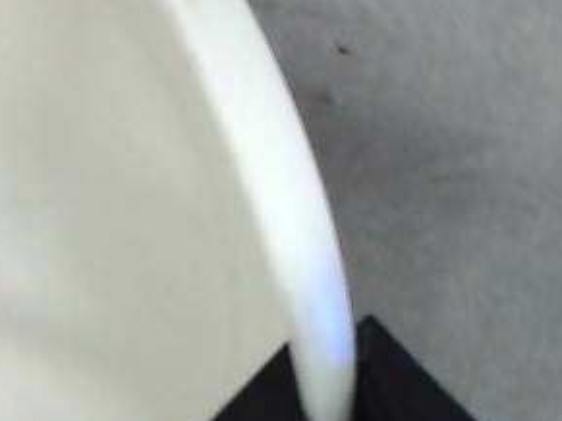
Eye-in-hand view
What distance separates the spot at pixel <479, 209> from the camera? 37.2 centimeters
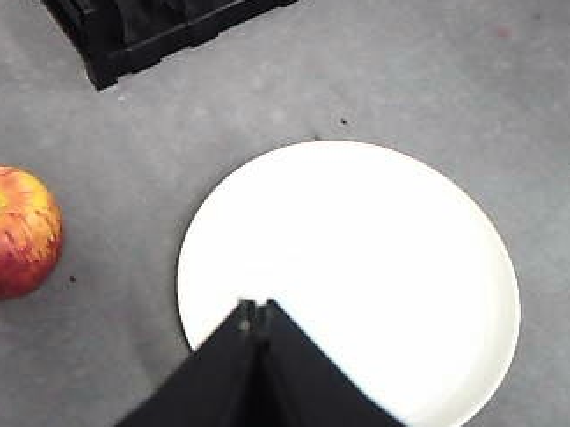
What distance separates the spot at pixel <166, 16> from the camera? 57.6 centimeters
